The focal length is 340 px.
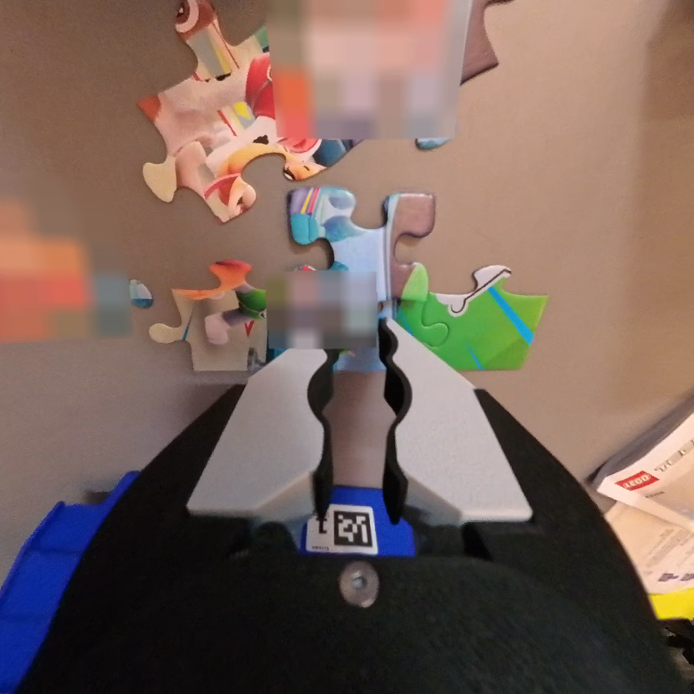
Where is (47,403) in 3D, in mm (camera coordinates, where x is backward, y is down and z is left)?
(-183, 29, 155)

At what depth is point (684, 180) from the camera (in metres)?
0.135

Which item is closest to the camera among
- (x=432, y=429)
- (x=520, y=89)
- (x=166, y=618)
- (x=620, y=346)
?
(x=166, y=618)

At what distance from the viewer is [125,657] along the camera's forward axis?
0.044 meters

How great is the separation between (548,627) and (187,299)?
16.1 cm

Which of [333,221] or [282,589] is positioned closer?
[282,589]

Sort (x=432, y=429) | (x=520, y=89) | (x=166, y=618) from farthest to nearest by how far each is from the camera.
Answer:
(x=520, y=89) > (x=432, y=429) > (x=166, y=618)

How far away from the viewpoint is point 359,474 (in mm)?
223

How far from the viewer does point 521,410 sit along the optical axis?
19.8 centimetres

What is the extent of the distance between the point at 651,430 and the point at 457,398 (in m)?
0.212

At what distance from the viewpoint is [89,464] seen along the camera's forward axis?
0.680 ft

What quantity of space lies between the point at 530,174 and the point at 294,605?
0.159 metres

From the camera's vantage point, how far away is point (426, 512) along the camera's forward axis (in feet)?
0.224

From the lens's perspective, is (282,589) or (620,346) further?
(620,346)

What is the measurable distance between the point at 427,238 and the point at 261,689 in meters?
0.144

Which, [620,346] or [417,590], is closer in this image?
[417,590]

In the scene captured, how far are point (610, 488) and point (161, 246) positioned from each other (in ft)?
1.003

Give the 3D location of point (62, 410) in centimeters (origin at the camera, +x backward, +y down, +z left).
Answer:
(-18.6, 3.3, 15.0)

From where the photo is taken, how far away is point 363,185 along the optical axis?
134mm

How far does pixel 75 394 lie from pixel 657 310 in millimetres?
302

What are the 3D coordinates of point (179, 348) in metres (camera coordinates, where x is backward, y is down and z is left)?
(-0.169, 0.000, 0.081)

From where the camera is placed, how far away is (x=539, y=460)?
72 mm

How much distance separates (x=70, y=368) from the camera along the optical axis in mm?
173
